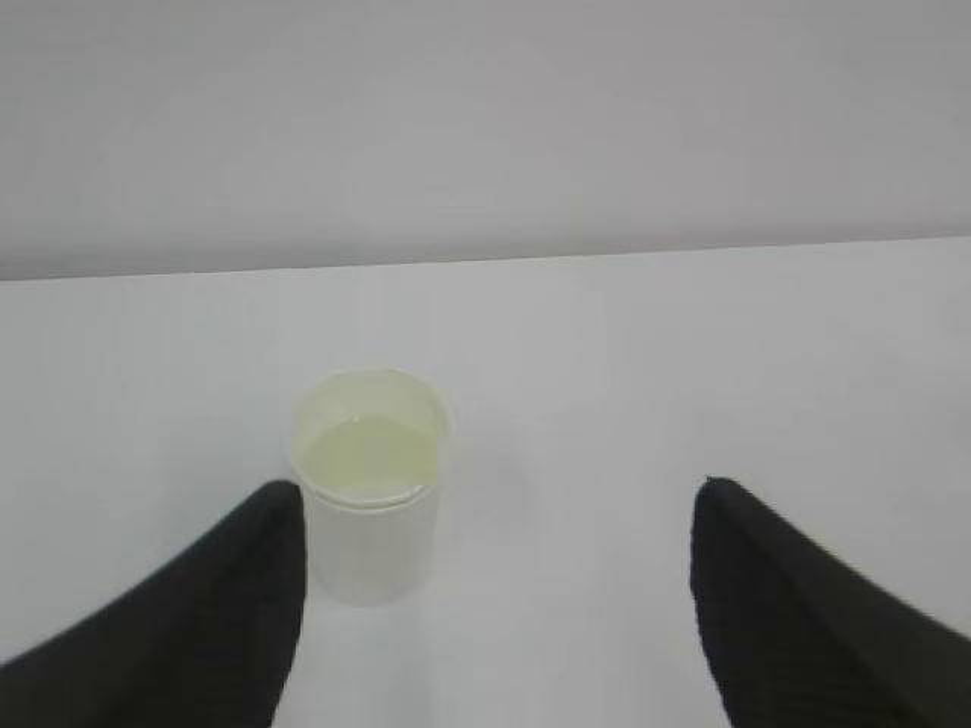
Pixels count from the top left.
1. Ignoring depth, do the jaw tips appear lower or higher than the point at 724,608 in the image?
Higher.
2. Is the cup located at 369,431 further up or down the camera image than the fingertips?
Up.
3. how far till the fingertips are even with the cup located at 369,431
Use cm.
20.2 cm.
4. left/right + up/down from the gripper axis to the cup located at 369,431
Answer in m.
Left by 0.057 m / down by 0.089 m.
